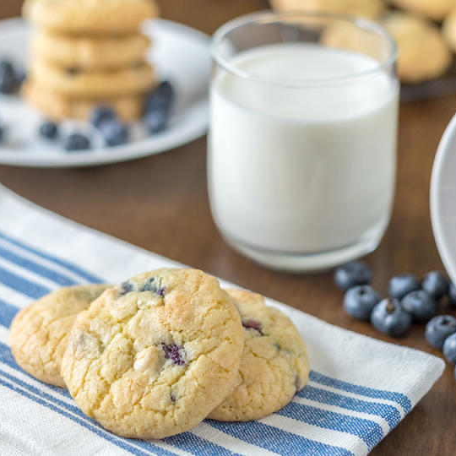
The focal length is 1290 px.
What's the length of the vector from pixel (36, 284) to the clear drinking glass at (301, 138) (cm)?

10.6 centimetres

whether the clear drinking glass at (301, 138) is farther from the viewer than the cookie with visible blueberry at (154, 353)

Yep

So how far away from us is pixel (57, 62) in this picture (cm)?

57.4 centimetres

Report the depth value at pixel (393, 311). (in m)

0.444 metres

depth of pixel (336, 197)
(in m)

0.469 metres

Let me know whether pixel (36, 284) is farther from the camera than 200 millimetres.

Yep

